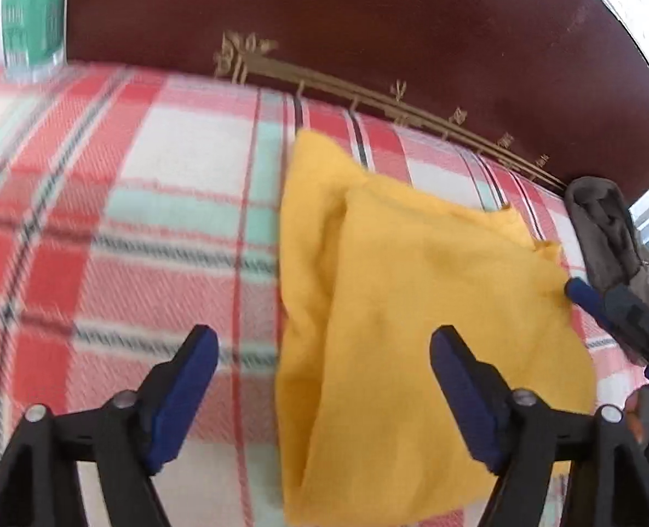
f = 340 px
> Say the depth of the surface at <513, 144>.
About 346 millimeters
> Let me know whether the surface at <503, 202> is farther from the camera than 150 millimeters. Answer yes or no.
Yes
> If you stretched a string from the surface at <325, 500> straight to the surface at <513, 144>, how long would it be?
About 407 millimeters
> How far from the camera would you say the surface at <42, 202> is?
About 143 millimeters
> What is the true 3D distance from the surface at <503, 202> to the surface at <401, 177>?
About 136 millimeters
